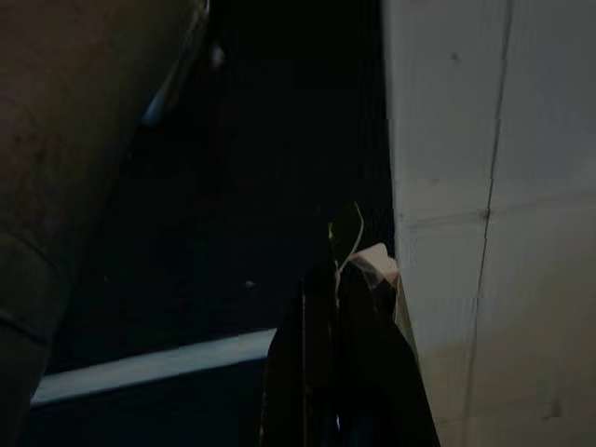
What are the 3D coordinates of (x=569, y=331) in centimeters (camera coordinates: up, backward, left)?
(-25.8, -85.9, -62.1)

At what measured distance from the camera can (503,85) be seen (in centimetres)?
62.0

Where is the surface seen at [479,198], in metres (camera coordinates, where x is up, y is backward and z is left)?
(0.038, -0.694, -0.334)

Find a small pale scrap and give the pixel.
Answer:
[377,264]

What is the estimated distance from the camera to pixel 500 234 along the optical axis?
2.410 ft

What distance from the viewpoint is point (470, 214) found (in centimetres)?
70.4

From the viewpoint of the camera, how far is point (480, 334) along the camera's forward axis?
82.7 cm

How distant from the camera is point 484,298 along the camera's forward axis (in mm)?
792

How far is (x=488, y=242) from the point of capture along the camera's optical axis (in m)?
0.738

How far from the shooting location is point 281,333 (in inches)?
3.20

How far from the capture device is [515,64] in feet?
2.002
